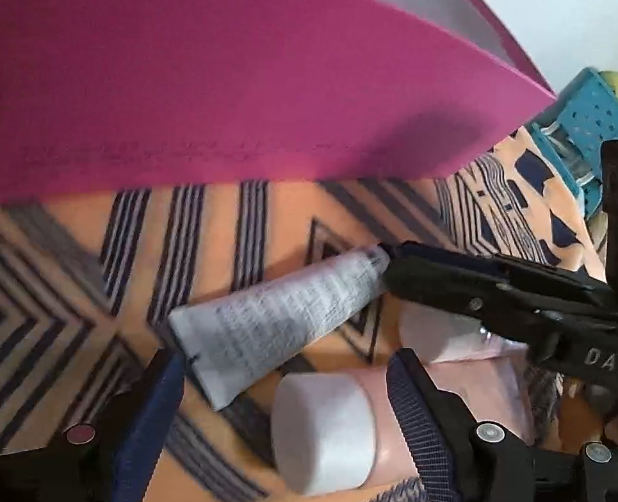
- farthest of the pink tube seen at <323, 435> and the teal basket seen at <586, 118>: teal basket
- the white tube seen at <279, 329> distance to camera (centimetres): 14
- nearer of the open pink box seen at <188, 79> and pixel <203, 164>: open pink box seen at <188, 79>
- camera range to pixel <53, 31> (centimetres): 6
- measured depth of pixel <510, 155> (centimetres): 35
